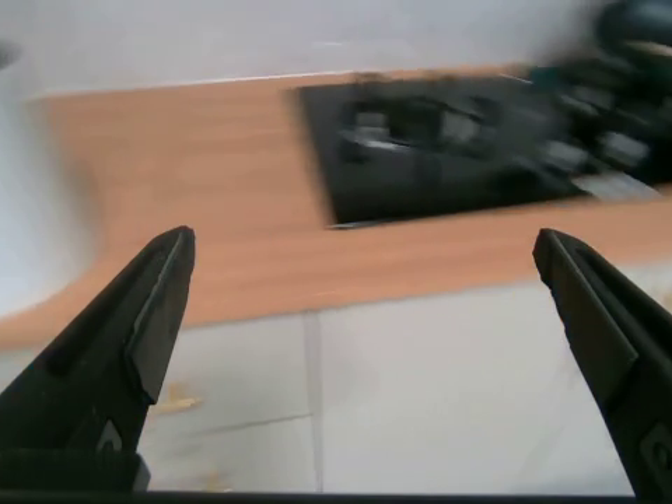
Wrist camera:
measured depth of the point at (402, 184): 22.2 in
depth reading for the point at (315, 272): 17.8 in
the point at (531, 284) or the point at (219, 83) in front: the point at (531, 284)
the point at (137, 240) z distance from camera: 18.9 in
